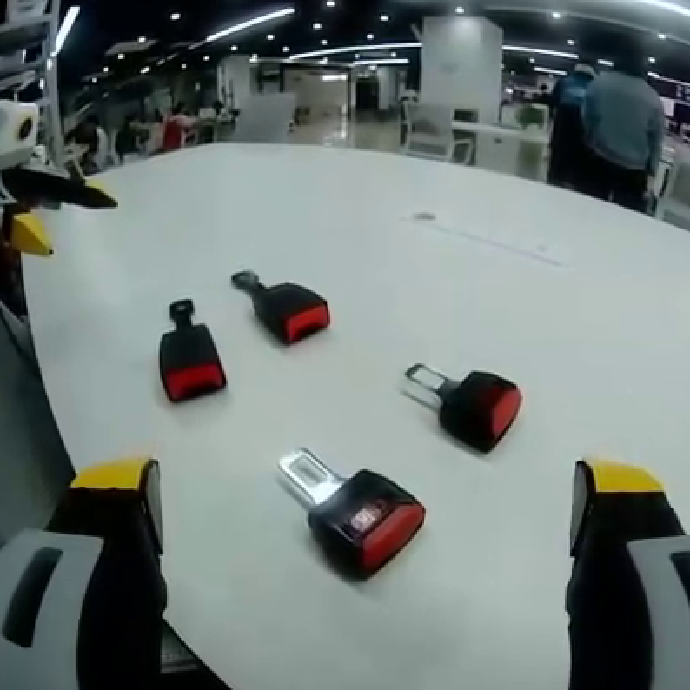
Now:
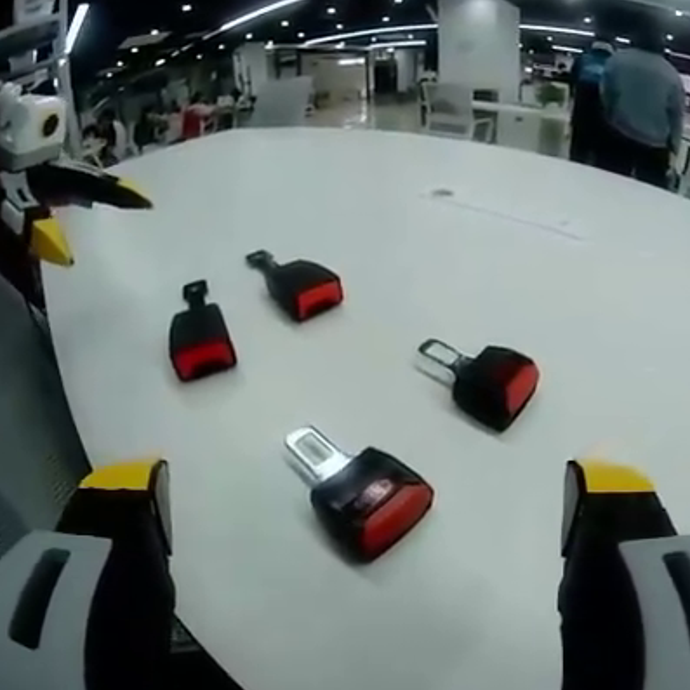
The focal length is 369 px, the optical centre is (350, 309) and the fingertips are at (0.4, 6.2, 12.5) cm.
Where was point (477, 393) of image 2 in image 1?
[463, 417]
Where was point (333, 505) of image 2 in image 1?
[331, 526]
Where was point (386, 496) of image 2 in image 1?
[382, 515]
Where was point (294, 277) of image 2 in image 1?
[282, 300]
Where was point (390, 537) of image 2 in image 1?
[385, 556]
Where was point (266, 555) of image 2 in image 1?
[265, 575]
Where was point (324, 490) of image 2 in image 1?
[320, 512]
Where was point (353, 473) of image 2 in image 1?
[348, 495]
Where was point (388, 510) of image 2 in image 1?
[384, 529]
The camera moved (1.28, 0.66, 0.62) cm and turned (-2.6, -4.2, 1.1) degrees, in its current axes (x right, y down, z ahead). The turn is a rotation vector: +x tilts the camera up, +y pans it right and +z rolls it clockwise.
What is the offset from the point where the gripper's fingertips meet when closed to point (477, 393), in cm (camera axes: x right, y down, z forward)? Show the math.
Match in image 1: (463, 417)
Lens distortion: small
Without the rotation = (463, 417) rotated by (2.6, 4.2, -1.1) degrees = (494, 399)
Parallax in x = 494 − 477 = 17 px
Pixels from centre = 494 − 350 = 144 px
Depth = (focal length × move right − pixels from centre × move ahead) / parallax = (369 × 1.28 − 144 × 0.62) / 17 = (472.32 − 89.28) / 17 = 383.04 / 17 = 22.5 cm
Right of the camera ≈ 8.2 cm
Down from the camera ≈ 5.5 cm
Offset = (right, down, depth) − fingertips = (8.2, 5.5, 22.5) − (0.4, 6.2, 12.5) = (7.8, -0.7, 10.0) cm
Is that point where the fingertips would close? no
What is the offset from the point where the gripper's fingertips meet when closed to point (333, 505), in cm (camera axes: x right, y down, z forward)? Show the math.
Match in image 1: (331, 526)
Lens distortion: large, but it has little effect on this depth
Without the rotation = (331, 526) rotated by (2.6, 4.2, -1.1) degrees = (362, 504)
Parallax in x = 362 − 333 = 29 px
Pixels from centre = 362 − 350 = 12 px
Depth = (focal length × move right − pixels from centre × move ahead) / parallax = (369 × 1.28 − 12 × 0.62) / 29 = (472.32 − 7.44) / 29 = 464.88 / 29 = 16.0 cm
Right of the camera ≈ -0.9 cm
Down from the camera ≈ 9.5 cm
Offset = (right, down, depth) − fingertips = (-0.9, 9.5, 16.0) − (0.4, 6.2, 12.5) = (-1.3, 3.3, 3.5) cm
Is that point where the fingertips would close? no
